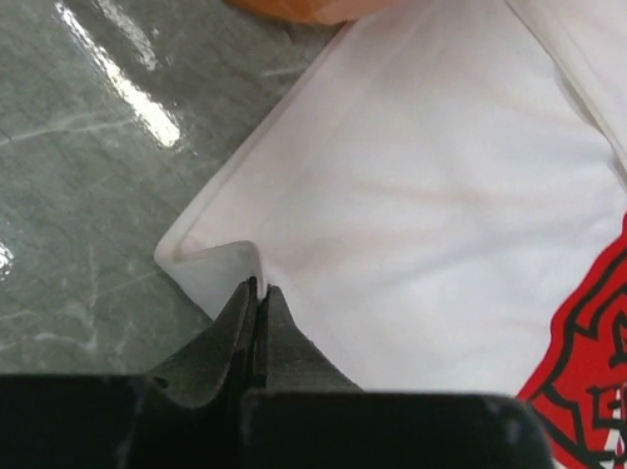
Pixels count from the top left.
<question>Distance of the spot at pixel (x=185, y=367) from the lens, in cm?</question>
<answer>8.3</answer>
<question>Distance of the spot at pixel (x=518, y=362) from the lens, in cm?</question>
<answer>29.9</answer>
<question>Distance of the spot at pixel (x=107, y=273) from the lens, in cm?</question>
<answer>20.1</answer>
